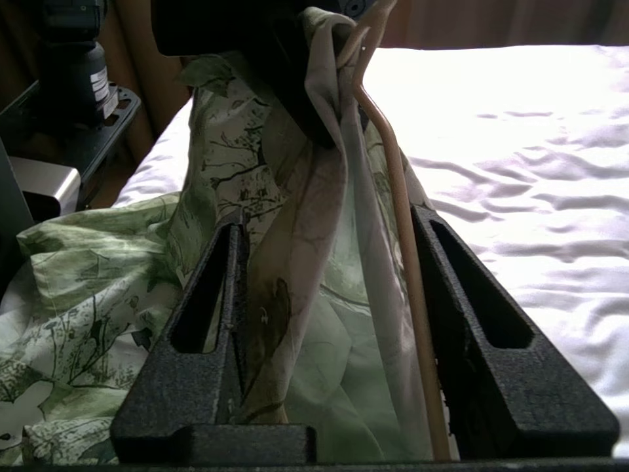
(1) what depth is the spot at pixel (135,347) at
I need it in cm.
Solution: Approximately 31.7 centimeters.
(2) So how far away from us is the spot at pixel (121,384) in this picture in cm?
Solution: Approximately 29.9 centimeters.
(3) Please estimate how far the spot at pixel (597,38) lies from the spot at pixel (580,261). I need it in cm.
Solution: Approximately 131.2 centimeters.
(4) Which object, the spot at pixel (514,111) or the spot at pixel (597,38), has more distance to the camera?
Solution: The spot at pixel (597,38).
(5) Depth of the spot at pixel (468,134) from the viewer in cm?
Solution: Approximately 55.3 centimeters.
